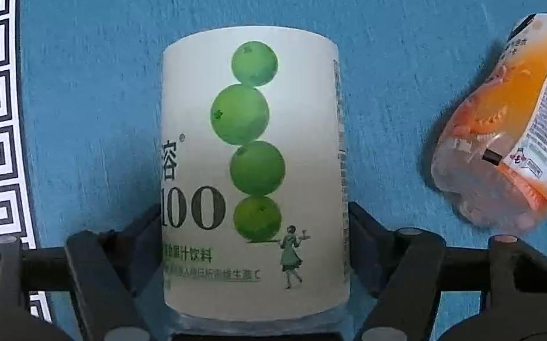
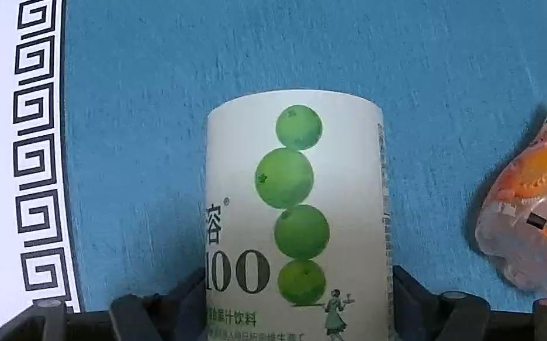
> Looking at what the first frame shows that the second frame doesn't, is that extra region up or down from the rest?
down
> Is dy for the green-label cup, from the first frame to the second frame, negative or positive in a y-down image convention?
positive
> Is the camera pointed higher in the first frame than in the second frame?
no
